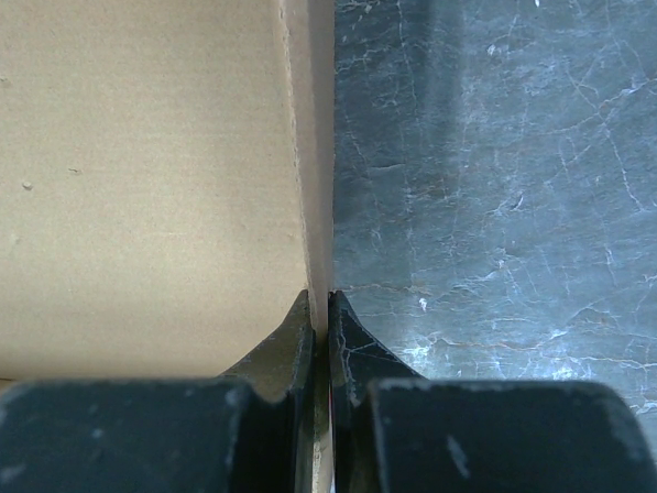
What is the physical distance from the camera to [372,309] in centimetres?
17.5

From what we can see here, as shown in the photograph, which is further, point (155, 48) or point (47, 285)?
point (47, 285)

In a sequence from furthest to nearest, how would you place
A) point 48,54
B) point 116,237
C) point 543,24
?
point 116,237, point 48,54, point 543,24

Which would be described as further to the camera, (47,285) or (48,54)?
(47,285)

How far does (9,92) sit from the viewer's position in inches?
5.86

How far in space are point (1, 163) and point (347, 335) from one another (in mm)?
152

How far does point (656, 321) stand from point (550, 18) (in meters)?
0.116

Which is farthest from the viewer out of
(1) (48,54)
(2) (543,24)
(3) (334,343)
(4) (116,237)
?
(4) (116,237)

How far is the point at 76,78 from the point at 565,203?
16.9cm

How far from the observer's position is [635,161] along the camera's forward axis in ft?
0.438

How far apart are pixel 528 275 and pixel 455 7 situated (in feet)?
0.309

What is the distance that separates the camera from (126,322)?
0.193 meters

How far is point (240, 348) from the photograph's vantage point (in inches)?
7.59

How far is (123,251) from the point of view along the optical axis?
0.174m

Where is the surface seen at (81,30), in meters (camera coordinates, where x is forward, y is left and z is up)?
(0.136, 0.078, 0.069)

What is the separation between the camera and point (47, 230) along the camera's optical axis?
0.174 m

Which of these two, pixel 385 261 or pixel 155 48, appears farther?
pixel 385 261

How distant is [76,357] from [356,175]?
164 millimetres

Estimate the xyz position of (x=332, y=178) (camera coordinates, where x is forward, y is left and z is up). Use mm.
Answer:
(152, -2, 24)

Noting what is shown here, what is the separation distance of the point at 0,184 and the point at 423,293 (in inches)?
6.71

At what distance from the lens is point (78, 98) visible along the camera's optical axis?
0.146 meters

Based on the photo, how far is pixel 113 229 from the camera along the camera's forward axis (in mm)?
170

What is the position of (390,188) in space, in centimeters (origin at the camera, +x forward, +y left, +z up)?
(15.0, -2.1, 2.0)
